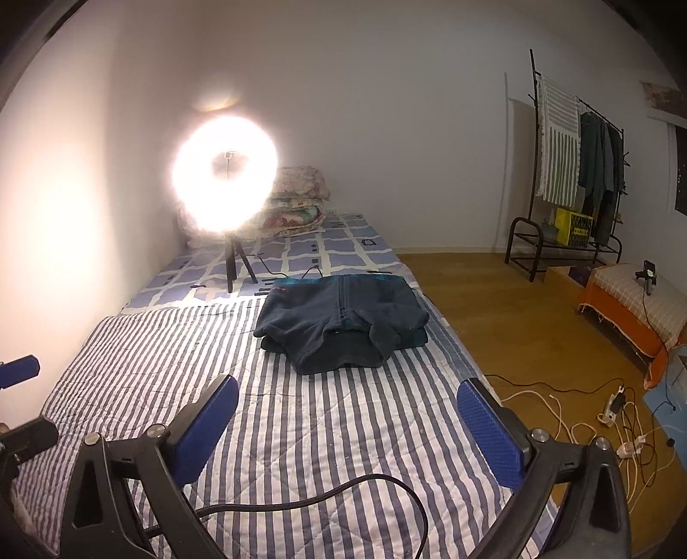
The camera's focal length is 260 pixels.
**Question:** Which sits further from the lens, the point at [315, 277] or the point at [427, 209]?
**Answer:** the point at [427, 209]

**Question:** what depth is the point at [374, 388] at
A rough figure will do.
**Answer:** 16 inches

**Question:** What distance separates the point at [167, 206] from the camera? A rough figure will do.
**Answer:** 39 inches

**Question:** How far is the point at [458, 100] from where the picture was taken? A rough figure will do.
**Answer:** 54 inches

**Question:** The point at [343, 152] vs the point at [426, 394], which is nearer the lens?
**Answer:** the point at [426, 394]

